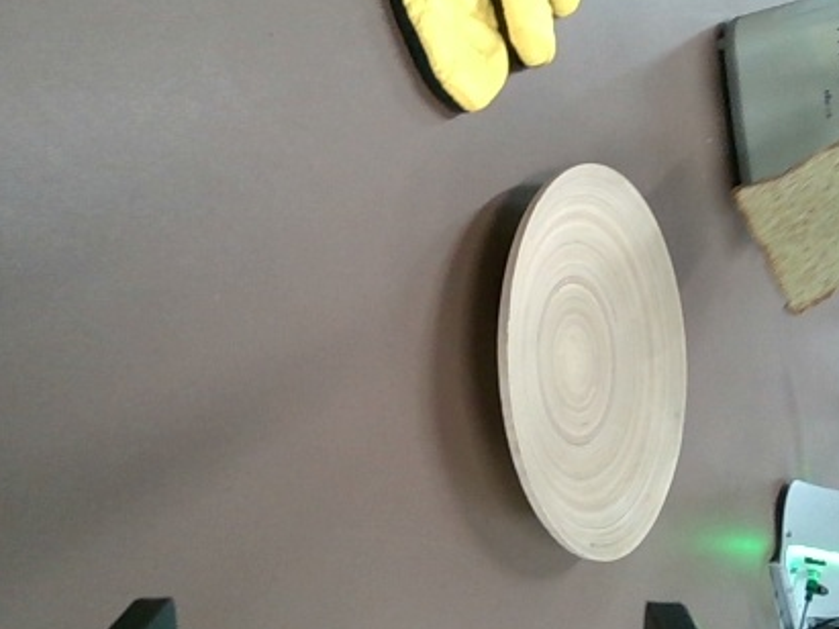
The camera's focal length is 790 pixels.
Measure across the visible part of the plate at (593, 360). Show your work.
Real size ≈ 29.1 cm
Edges: (591, 164), (591, 560)
Apparent size = 560 - 164 = 396 px
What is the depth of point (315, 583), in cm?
41.6
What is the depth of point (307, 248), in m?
0.42
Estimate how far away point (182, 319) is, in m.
0.36
